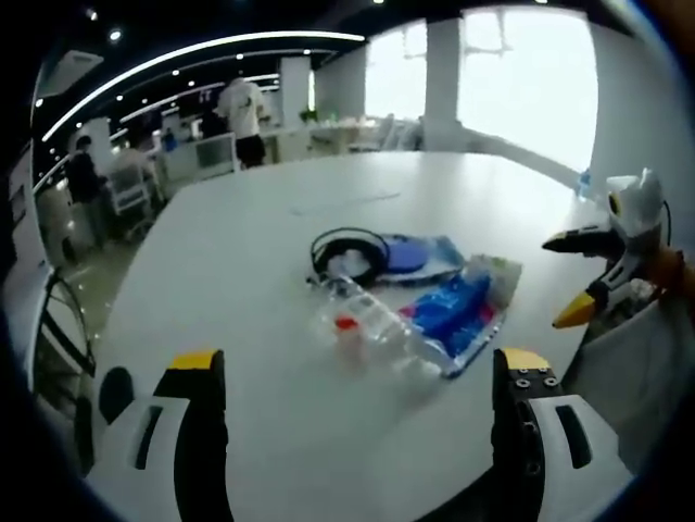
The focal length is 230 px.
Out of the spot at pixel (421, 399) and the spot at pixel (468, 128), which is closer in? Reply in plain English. Of the spot at pixel (421, 399) and the spot at pixel (468, 128), the camera is closer to the spot at pixel (421, 399).
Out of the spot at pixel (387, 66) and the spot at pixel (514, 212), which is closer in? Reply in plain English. Of the spot at pixel (387, 66) and the spot at pixel (514, 212), the camera is closer to the spot at pixel (514, 212).
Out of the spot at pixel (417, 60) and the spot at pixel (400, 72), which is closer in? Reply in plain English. Of the spot at pixel (417, 60) and the spot at pixel (400, 72), the camera is closer to the spot at pixel (417, 60).
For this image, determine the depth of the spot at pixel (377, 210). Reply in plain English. In this image, the depth of the spot at pixel (377, 210) is roughly 0.54 m.
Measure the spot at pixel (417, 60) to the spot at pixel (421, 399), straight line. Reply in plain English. Taking depth into account, the spot at pixel (417, 60) and the spot at pixel (421, 399) are 3.96 m apart.
